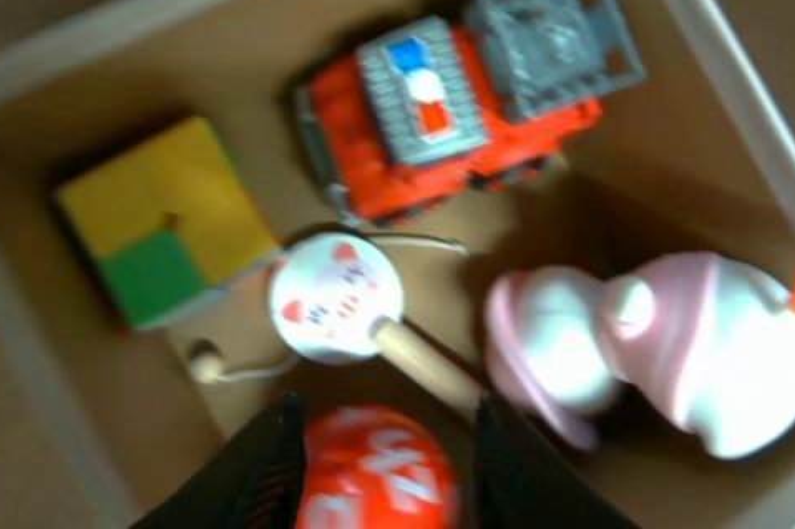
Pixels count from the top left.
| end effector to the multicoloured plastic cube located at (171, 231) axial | 0.06 m |
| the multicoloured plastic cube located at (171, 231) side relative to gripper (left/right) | Left |
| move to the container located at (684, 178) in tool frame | Right 0.10 m, up 0.01 m and forward 0.09 m |
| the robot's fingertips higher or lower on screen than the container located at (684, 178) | Lower |
